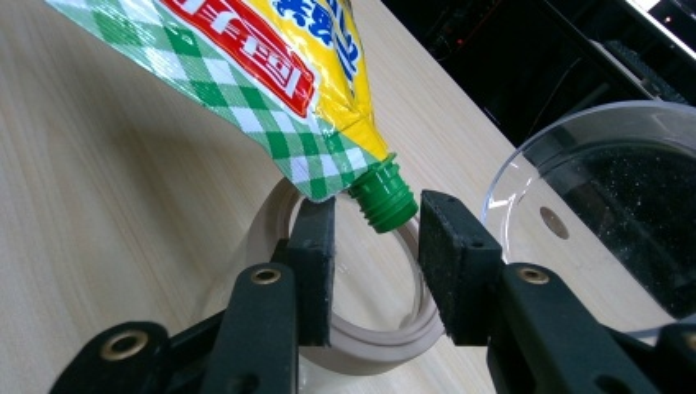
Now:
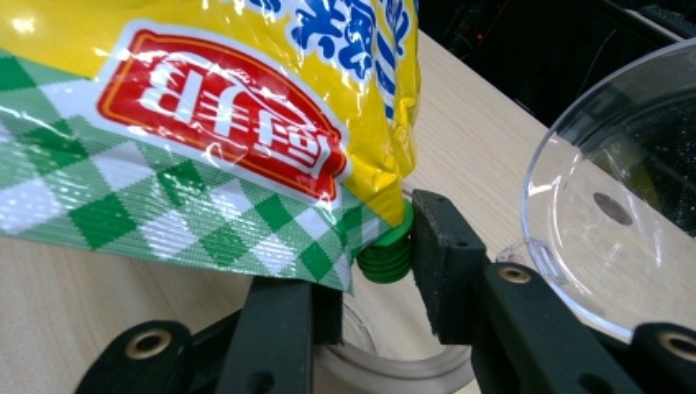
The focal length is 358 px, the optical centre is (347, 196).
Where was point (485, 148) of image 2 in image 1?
[453, 154]
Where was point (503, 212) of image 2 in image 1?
hidden
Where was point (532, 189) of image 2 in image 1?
[492, 203]
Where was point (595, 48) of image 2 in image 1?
[561, 71]
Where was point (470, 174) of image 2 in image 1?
[437, 177]
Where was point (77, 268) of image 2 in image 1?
[60, 224]
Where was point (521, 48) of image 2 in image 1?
[496, 60]
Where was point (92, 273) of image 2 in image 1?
[75, 231]
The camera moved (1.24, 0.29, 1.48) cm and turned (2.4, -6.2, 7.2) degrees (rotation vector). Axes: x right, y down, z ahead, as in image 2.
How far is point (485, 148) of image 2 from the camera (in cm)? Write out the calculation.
Same point in image 1: (453, 154)
Lens distortion: small
Without the rotation = (453, 154) rotated by (-2.4, 6.2, -7.2) degrees = (490, 152)
Parallax in x = 490 - 485 = 5 px, too small to triangulate
Depth ~ 39.2 cm
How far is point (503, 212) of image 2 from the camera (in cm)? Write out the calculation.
Same point in image 1: hidden, so can't triangulate
Depth ~ 32.2 cm
